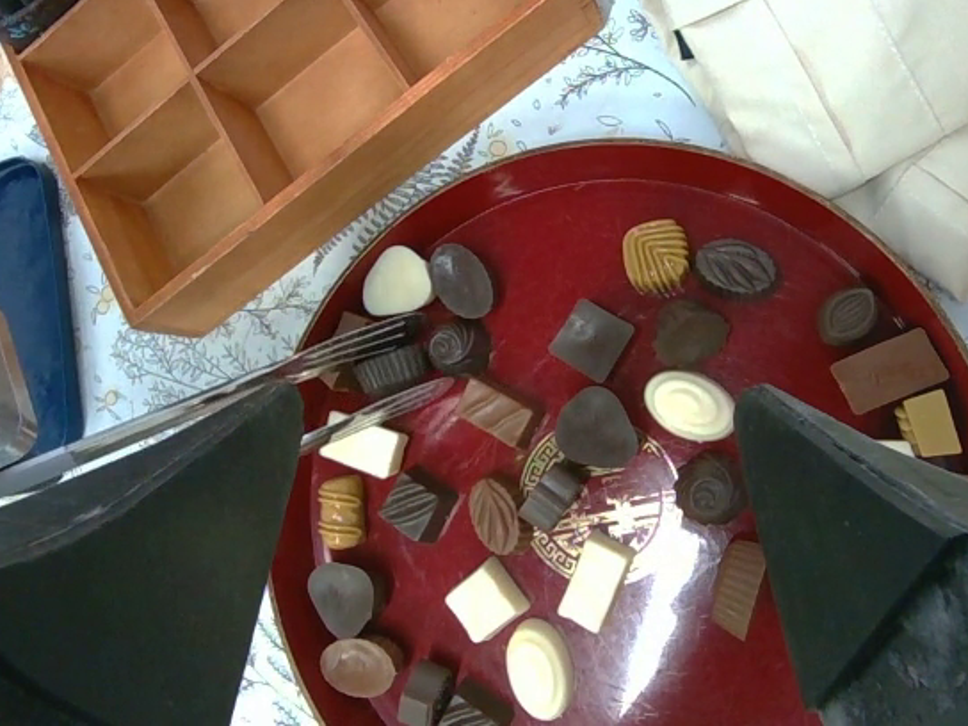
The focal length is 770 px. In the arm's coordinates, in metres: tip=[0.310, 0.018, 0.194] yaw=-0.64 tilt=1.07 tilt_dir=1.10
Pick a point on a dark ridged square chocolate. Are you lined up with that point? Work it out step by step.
Dark ridged square chocolate: at (390, 371)
Going straight down, the gripper lands at: (652, 422)
Offset right in the image ≈ -0.113 m
Offset up in the image ≈ 0.024 m
Image right, in the arm's axes = (cos(yaw), sin(yaw)) = (cos(-0.64), sin(-0.64)) = (0.802, -0.597)
Image up, in the arm's axes = (-sin(yaw), cos(yaw)) = (0.597, 0.802)
Move = offset right × image right + offset up × image up = -0.113 × (0.802, -0.597) + 0.024 × (0.597, 0.802) = (-0.076, 0.087) m
Goal = tip + move = (0.310, 0.018) + (-0.076, 0.087) = (0.234, 0.105) m
Distance to move = √((-0.076)² + 0.087²) = 0.116 m
Lined up (within 0.02 m)? 0.116 ≥ 0.02, so no
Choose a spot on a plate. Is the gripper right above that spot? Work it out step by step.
Plate: at (543, 210)
Going straight down, the gripper lands at: (652, 422)
Offset right in the image ≈ -0.046 m
Offset up in the image ≈ 0.095 m
Image right, in the arm's axes = (cos(yaw), sin(yaw)) = (cos(-0.64), sin(-0.64)) = (0.802, -0.597)
Image up, in the arm's axes = (-sin(yaw), cos(yaw)) = (0.597, 0.802)
Move = offset right × image right + offset up × image up = -0.046 × (0.802, -0.597) + 0.095 × (0.597, 0.802) = (0.020, 0.104) m
Goal = tip + move = (0.310, 0.018) + (0.020, 0.104) = (0.330, 0.122) m
Distance to move = √(0.020² + 0.104²) = 0.106 m
Lined up (within 0.02 m)? 0.106 ≥ 0.02, so no
